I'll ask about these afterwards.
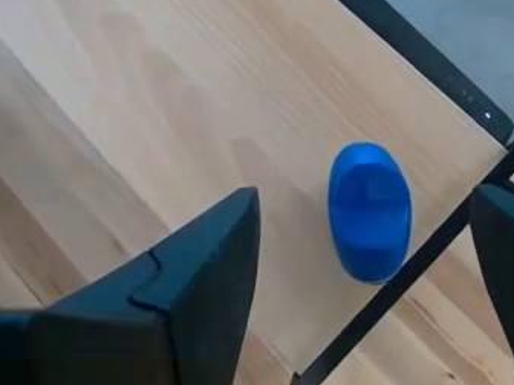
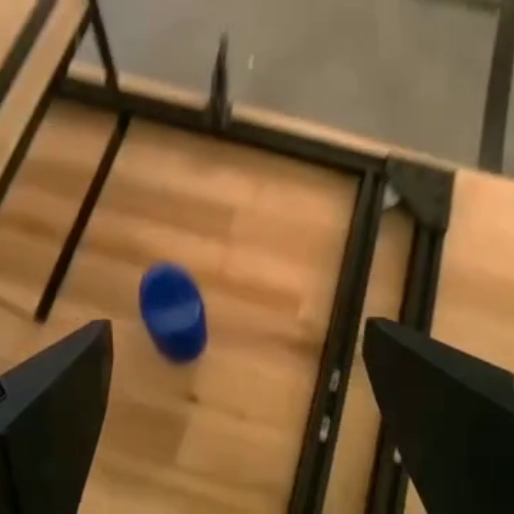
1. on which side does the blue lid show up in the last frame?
left
